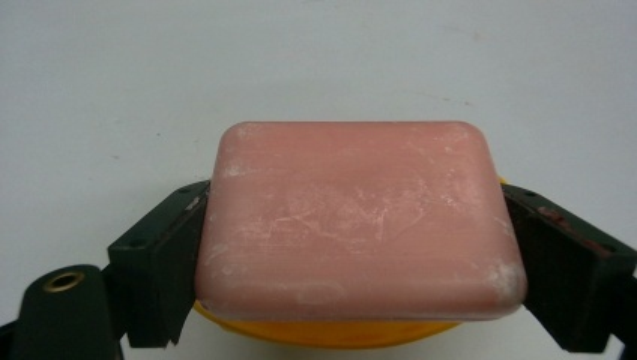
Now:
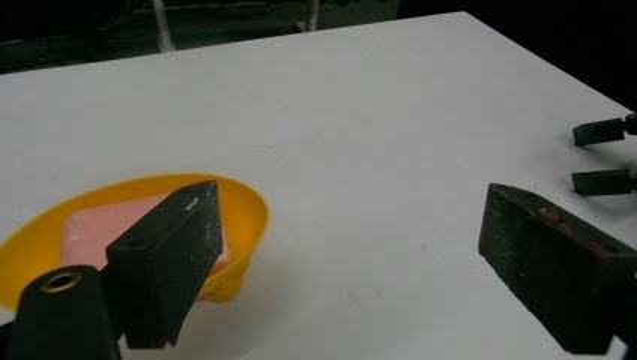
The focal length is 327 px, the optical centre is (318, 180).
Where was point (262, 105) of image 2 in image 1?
[455, 43]
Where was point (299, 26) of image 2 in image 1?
out of view
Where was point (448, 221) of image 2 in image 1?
out of view
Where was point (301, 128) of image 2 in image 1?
[510, 82]
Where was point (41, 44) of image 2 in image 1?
out of view
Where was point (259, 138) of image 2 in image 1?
[452, 90]
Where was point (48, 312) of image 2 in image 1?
on the gripper
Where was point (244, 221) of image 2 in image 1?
hidden
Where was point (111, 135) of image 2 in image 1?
[273, 62]
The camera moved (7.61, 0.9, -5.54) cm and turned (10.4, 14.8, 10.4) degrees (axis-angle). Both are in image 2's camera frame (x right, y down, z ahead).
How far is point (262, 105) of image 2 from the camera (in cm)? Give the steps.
Same point in image 1: (455, 43)
Lens distortion: small
With the camera's turn undone = (455, 43) rotated by (-10.4, -14.8, -10.4) degrees = (341, 102)
Disparity in x = 341 - 262 = 79 px
Pixels from centre = 341 - 318 = 23 px
Depth = (focal length · move right - pixels from centre · move ahead) / disparity = (327 · 7.61 - 23 · (-5.54)) / 79 = (2488.47 - (-127.42)) / 79 = 2615.89 / 79 = 33.1 cm
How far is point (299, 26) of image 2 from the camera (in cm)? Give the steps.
Same point in image 1: out of view, so can't triangulate
Depth by eye ≈ 169.6 cm
